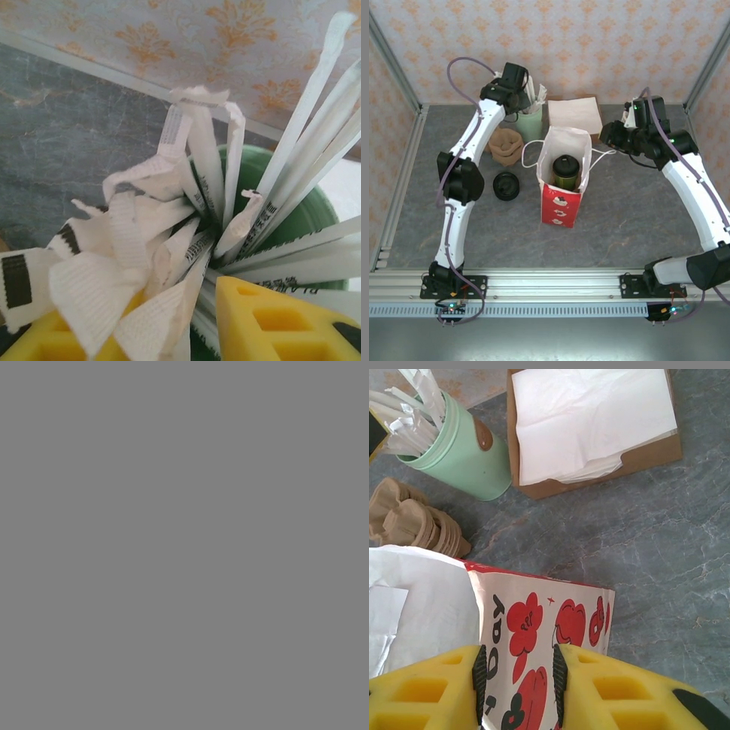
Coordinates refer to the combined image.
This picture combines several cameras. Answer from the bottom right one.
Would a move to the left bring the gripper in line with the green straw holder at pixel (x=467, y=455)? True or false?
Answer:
true
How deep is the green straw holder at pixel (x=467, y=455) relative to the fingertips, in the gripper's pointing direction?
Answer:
341 millimetres
